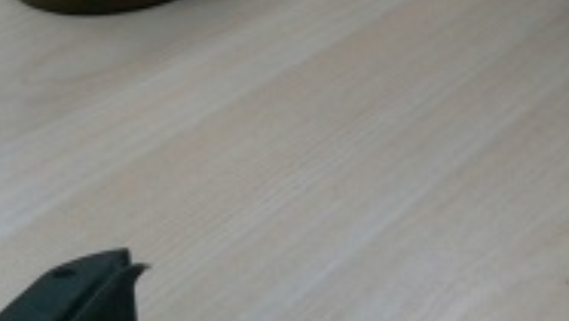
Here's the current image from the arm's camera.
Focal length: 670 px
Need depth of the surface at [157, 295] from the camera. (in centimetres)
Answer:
That's 17.9cm.
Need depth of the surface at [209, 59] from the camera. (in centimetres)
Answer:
That's 26.6cm.
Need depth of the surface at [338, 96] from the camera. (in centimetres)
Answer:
That's 24.1cm.
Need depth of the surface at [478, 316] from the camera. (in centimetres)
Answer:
That's 16.4cm.
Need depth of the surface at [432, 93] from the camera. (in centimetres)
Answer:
That's 23.8cm.
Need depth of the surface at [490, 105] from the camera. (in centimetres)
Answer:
That's 23.0cm.
